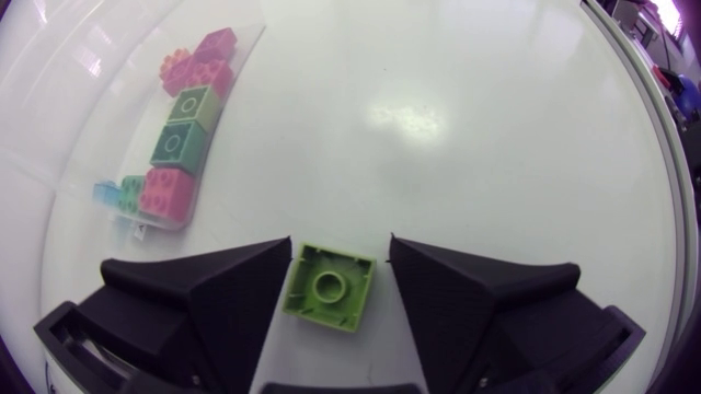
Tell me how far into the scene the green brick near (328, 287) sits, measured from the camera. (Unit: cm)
around 10.2 cm
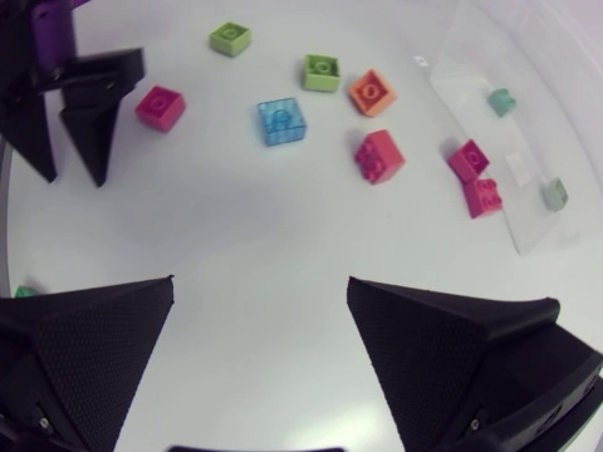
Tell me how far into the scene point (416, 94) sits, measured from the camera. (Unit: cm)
around 27.2 cm
